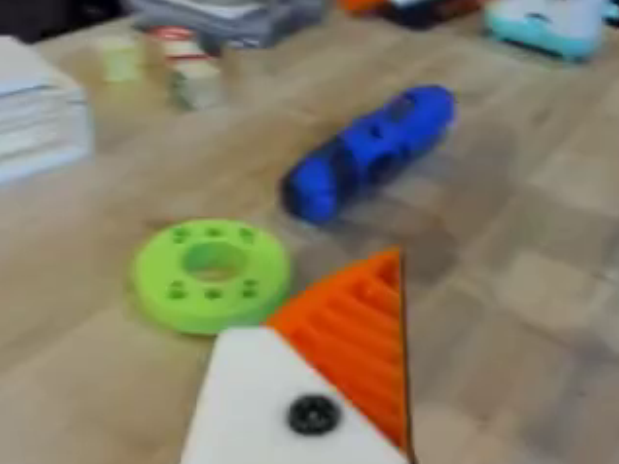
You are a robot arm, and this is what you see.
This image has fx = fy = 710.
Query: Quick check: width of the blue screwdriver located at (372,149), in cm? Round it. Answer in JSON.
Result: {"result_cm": 5}
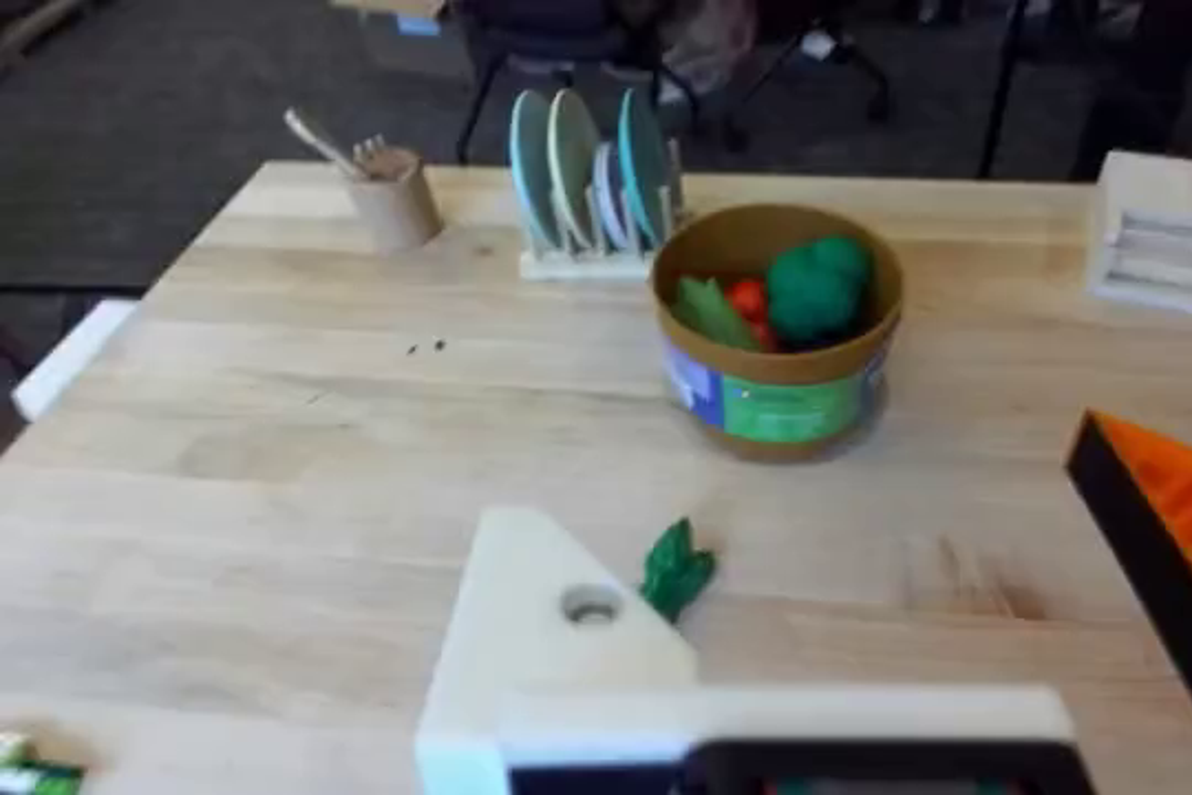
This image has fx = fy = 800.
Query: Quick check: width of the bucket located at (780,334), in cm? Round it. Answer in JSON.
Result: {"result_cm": 12}
